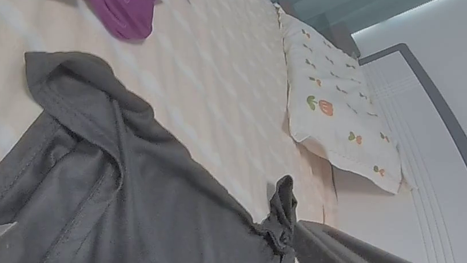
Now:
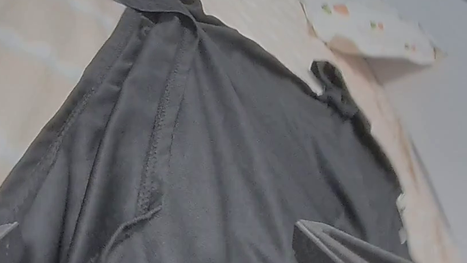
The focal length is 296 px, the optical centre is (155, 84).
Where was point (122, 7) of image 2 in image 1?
[36, 112]
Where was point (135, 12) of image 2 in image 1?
[51, 123]
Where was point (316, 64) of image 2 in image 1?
[272, 184]
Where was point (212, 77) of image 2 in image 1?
[117, 239]
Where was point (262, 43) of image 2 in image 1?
[219, 152]
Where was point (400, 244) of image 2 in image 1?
out of view
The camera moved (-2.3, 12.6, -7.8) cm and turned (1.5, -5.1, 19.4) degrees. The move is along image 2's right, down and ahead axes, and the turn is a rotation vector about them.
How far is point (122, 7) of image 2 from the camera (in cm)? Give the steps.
Same point in image 1: (36, 112)
Lens distortion: too large to triangulate
Depth by eye ≈ 28.9 cm
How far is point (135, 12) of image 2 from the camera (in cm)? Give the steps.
Same point in image 1: (51, 123)
Lens distortion: small
Without the rotation = (51, 123) rotated by (-1.5, 5.1, -19.4) degrees = (98, 157)
Disparity in y = 157 - 12 = 145 px
Pixels from centre = 157 - 84 = 73 px
Depth = (focal length · move down - pixels from centre · move ahead) / disparity = (296 · 12.6 - 73 · (-7.8)) / 145 = (3729.6 - (-569.4)) / 145 = 4299 / 145 = 29.6 cm
